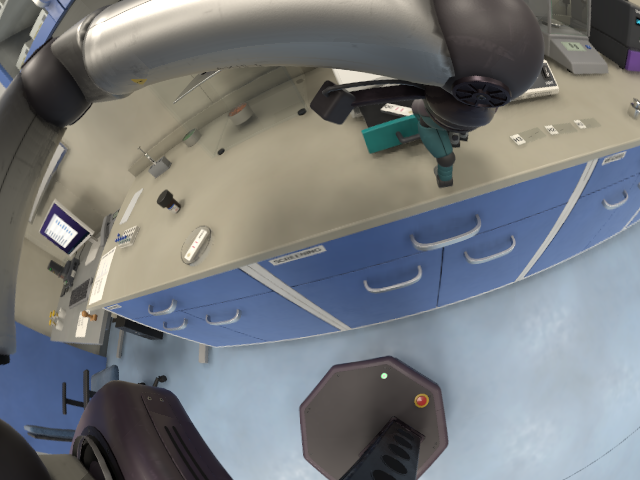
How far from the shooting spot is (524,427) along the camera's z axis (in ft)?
1.880

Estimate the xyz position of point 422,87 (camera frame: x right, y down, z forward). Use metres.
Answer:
(0.074, -0.110, 0.148)

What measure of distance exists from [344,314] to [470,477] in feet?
3.013

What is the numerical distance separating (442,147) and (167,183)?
0.821 metres

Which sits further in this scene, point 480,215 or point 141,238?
point 141,238

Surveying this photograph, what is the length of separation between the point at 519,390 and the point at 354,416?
69.9 centimetres

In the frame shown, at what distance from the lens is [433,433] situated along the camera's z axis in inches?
22.49

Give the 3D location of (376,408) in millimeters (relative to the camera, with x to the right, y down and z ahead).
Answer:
(185, 553, 687)

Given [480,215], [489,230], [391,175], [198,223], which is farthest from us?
[198,223]

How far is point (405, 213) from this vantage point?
342mm

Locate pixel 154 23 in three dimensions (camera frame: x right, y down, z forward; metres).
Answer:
(-0.084, -0.110, 0.074)

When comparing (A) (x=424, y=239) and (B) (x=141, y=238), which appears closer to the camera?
(A) (x=424, y=239)

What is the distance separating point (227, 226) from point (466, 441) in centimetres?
114.8

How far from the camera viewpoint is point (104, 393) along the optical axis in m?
0.125

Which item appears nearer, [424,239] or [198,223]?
[424,239]

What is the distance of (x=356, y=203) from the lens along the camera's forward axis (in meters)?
0.370

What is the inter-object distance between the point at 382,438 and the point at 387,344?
59.7cm

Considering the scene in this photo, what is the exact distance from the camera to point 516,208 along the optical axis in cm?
39.5

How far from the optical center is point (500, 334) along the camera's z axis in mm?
826

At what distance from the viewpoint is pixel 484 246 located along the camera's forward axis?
20.14 inches

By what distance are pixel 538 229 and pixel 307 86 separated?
766 millimetres

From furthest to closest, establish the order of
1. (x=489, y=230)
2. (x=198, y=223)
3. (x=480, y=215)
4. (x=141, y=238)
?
(x=141, y=238) → (x=198, y=223) → (x=489, y=230) → (x=480, y=215)

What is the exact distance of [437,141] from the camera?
0.228 metres
